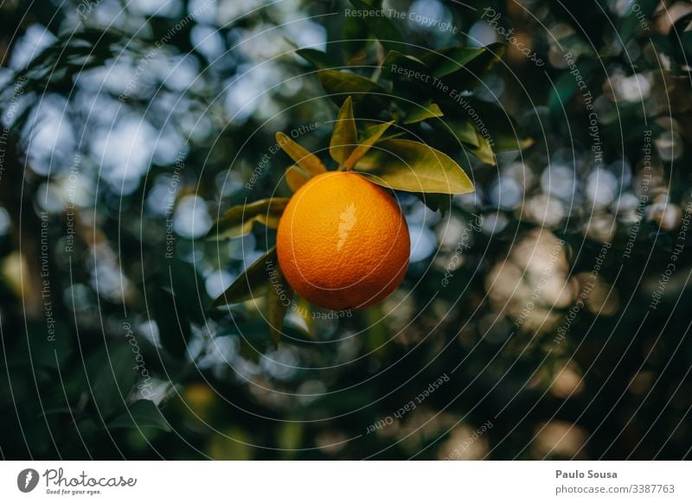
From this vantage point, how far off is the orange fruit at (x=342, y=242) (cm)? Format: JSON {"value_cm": 55.1}
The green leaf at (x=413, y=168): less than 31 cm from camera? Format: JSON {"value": false}
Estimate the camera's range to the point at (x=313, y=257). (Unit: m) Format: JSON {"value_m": 0.553}
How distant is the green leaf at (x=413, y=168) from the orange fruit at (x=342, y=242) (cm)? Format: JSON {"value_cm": 5.5}
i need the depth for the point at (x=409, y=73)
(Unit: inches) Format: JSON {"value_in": 23.2}
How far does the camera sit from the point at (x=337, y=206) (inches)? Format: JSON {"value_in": 21.8}
